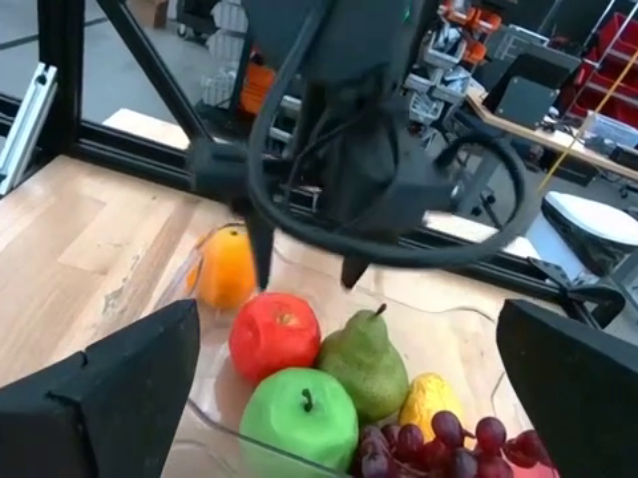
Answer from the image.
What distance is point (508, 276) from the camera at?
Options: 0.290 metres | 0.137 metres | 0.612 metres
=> 0.612 metres
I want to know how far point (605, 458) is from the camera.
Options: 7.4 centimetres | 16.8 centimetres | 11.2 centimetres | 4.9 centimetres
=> 7.4 centimetres
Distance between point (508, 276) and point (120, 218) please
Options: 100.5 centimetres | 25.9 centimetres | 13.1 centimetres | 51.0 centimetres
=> 51.0 centimetres
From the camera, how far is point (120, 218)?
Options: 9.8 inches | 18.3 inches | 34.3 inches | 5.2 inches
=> 18.3 inches
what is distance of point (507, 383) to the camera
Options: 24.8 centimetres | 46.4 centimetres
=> 46.4 centimetres
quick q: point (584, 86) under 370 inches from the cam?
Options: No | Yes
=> Yes
